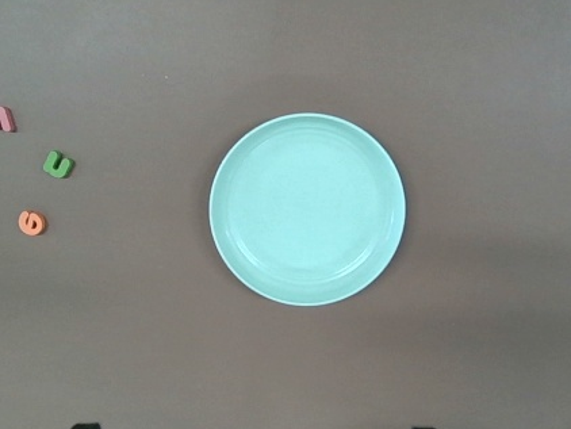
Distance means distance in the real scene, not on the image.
As the crow flies, point (288,160) to point (402,184) is 11.7 centimetres.
As the crow flies, point (103,368) to point (49,69) is 33.3 centimetres.
As the crow flies, point (460,380) to point (111,209) is 43.6 centimetres.
The estimated depth of point (402,184) from the camera is 52.1 centimetres.
Point (111,209) is at a depth of 56.5 centimetres.
Point (103,368) appears at a camera distance of 60.4 centimetres.
The z-distance from the camera to point (49,69) is 53.8 centimetres.
